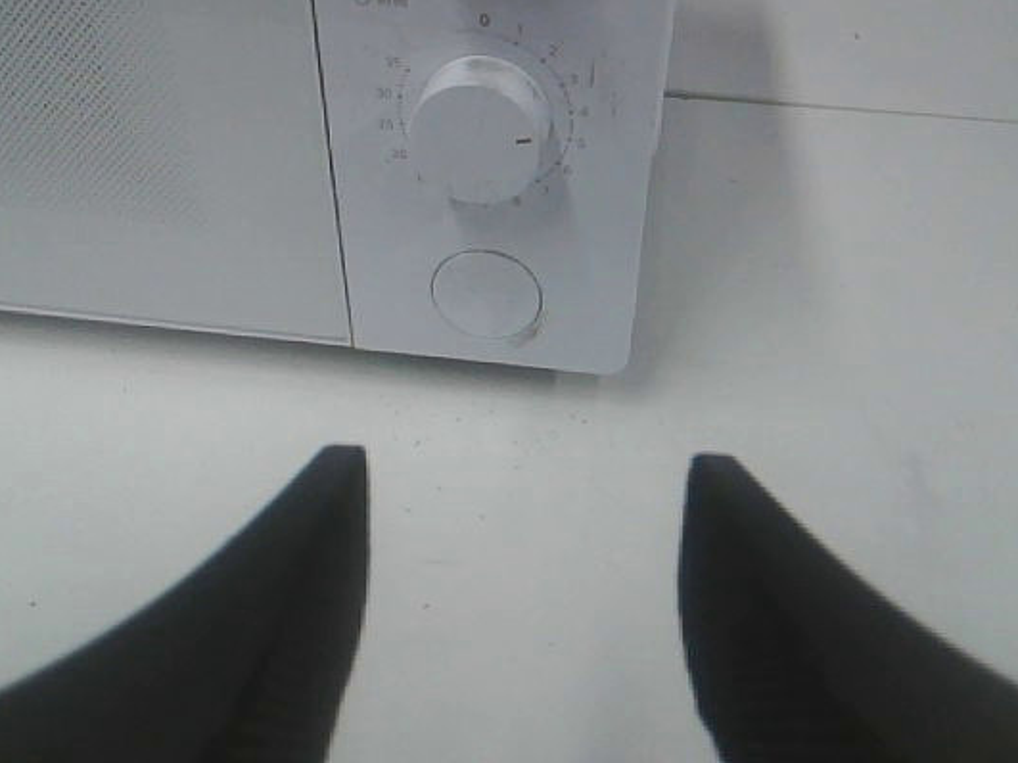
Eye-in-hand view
Seen from the camera, the round button at [484, 292] lies at a depth of 29.6 centimetres.
To grasp the round button at [484, 292], the gripper must open about 3.4 centimetres.
